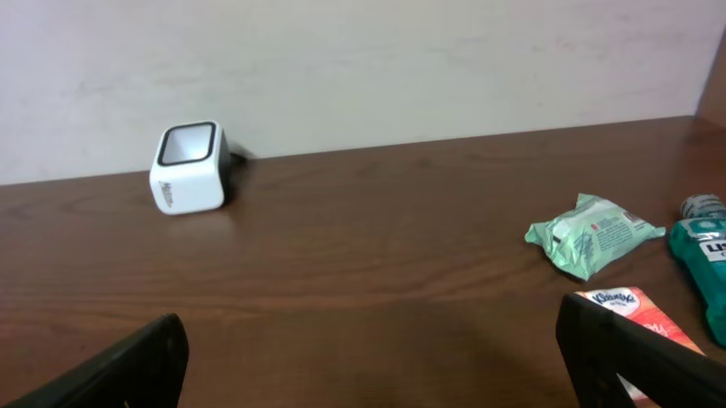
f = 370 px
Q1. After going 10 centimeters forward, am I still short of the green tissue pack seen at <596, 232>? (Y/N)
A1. Y

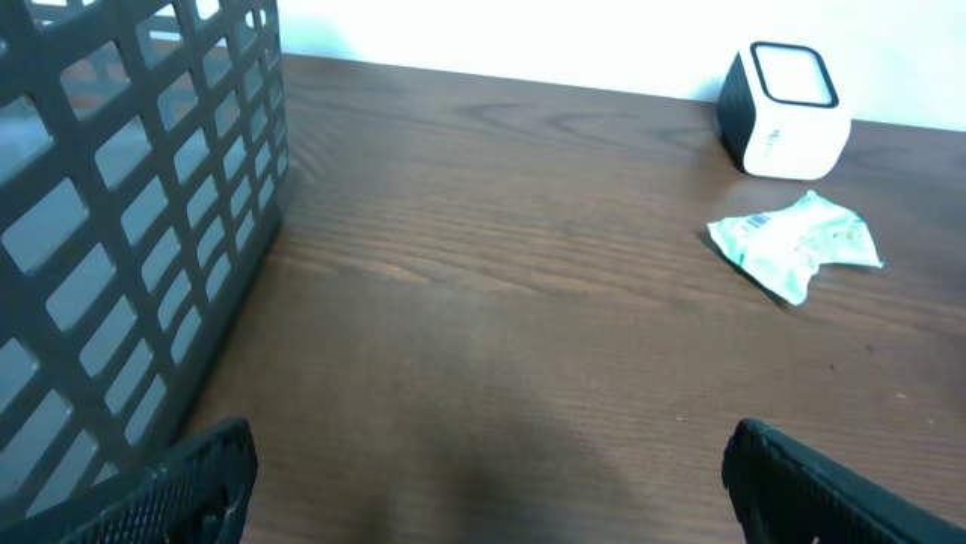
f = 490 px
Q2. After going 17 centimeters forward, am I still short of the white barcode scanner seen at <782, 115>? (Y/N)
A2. Y

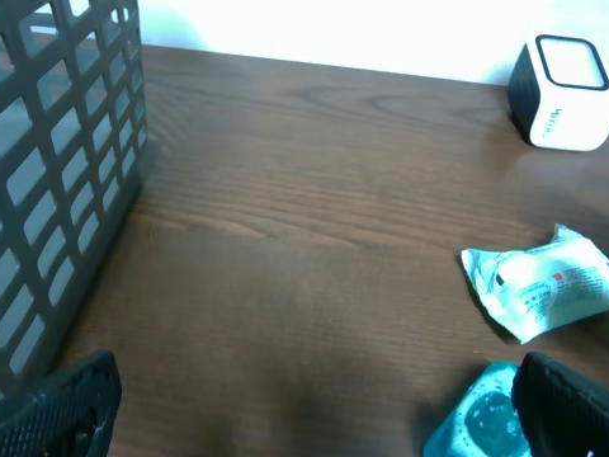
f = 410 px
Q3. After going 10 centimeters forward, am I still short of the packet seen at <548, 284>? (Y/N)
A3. Y

